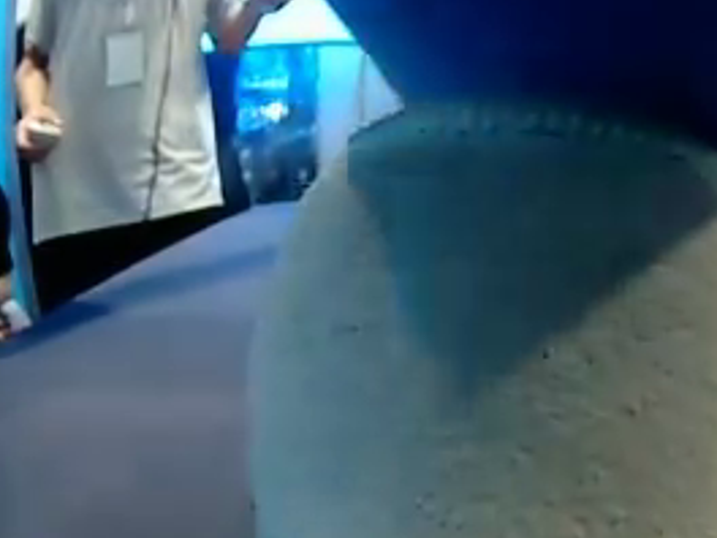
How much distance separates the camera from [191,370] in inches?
12.41

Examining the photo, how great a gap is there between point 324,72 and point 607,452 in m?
2.180

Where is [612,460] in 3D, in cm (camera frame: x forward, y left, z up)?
(4.2, -2.1, -1.6)

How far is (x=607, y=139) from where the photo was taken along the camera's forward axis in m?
0.048

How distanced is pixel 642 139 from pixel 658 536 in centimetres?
3.7

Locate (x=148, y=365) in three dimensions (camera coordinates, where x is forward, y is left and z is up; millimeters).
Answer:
(328, 129, -52)

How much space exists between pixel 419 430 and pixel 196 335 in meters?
0.344

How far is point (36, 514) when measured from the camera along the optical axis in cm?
19.0

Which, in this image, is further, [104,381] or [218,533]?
[104,381]

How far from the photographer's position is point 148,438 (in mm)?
243

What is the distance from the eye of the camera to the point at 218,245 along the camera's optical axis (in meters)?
0.667

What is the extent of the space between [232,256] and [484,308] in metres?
0.578

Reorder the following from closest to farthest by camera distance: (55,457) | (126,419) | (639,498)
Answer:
(639,498)
(55,457)
(126,419)

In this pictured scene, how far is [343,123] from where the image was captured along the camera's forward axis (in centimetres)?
207.5

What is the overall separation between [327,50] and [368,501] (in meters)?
2.098

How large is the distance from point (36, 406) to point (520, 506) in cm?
32.1

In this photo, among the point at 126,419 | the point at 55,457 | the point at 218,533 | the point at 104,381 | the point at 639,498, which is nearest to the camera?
the point at 639,498

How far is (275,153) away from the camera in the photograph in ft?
7.436

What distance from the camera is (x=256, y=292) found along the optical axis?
46.3 cm

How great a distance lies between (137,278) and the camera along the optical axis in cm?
55.4

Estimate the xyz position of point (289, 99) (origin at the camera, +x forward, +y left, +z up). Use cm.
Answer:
(221.2, 29.9, 67.3)

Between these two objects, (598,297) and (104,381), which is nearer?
(598,297)

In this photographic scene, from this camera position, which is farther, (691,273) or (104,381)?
(104,381)
